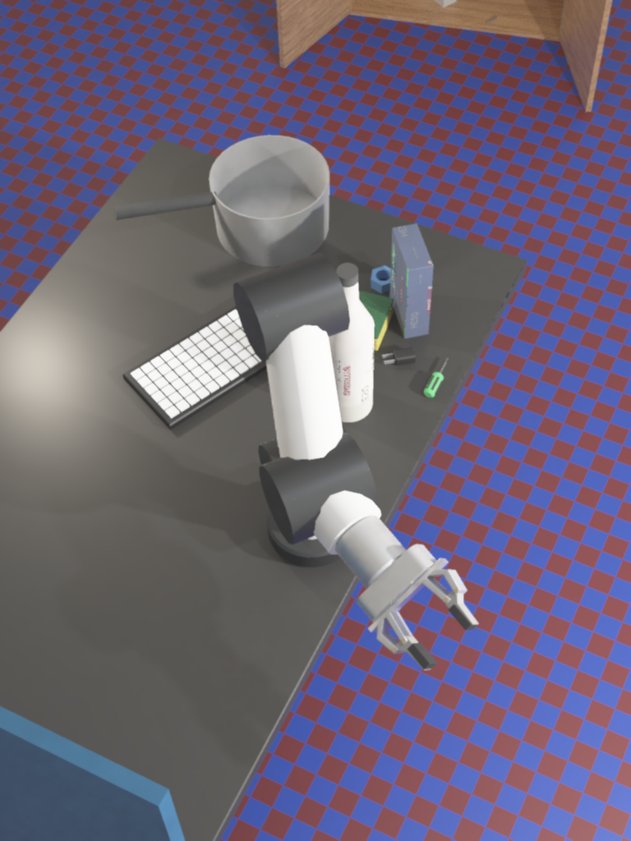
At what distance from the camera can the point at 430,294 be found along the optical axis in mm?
2021

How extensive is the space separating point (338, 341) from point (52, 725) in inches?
25.73

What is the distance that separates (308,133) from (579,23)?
73.1 cm

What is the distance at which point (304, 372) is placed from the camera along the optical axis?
4.896 ft

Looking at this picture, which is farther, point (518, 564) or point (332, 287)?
point (518, 564)

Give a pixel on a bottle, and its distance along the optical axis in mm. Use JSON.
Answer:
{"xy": [353, 352], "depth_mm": 1865}

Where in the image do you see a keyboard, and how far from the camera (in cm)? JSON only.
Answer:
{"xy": [196, 369], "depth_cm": 204.6}

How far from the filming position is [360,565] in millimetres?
1450

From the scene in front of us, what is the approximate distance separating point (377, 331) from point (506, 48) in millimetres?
1671

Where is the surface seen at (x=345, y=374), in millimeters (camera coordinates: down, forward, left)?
(-68, 1904, -44)

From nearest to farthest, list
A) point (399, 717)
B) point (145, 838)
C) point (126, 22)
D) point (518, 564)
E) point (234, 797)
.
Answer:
point (145, 838)
point (234, 797)
point (399, 717)
point (518, 564)
point (126, 22)

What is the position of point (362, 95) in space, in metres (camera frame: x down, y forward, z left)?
(-0.836, 3.349, -0.122)

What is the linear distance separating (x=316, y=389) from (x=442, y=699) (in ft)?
3.47

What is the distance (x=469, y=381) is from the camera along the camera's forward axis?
9.179 ft

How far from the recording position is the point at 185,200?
6.951ft

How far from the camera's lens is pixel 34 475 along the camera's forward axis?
6.420ft

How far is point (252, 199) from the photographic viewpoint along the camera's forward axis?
2.28 meters

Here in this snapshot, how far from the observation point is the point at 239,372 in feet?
6.70

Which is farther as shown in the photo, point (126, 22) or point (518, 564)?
point (126, 22)
